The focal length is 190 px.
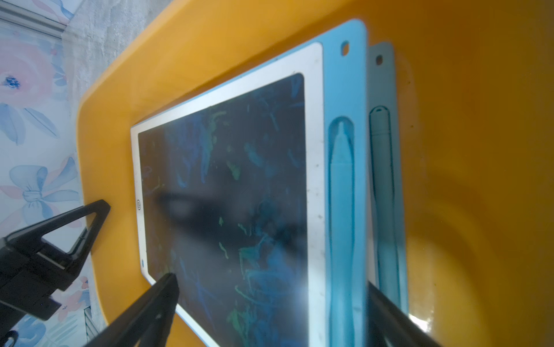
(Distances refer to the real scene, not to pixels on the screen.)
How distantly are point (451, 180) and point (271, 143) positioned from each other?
95 mm

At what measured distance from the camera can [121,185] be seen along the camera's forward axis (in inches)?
9.94

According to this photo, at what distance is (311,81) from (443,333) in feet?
0.474

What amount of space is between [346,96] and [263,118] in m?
0.046

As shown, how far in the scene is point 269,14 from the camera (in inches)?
4.28

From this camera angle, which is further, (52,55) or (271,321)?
(52,55)

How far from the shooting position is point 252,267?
128mm

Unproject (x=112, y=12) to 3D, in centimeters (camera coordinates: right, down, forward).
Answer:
(-25.7, -25.2, 32.5)

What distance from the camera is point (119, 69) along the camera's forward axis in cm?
16.0

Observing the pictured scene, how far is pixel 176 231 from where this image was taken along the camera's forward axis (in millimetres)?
191

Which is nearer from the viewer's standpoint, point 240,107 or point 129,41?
point 240,107

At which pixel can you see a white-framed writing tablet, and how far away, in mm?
[227,180], 135 mm

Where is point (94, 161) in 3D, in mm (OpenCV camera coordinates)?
(-205, -13, 232)

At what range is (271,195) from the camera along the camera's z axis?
0.111m

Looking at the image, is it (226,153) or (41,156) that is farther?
(41,156)

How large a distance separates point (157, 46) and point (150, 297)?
0.140 metres

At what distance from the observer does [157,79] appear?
0.545 ft

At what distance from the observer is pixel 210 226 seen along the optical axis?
0.505 feet
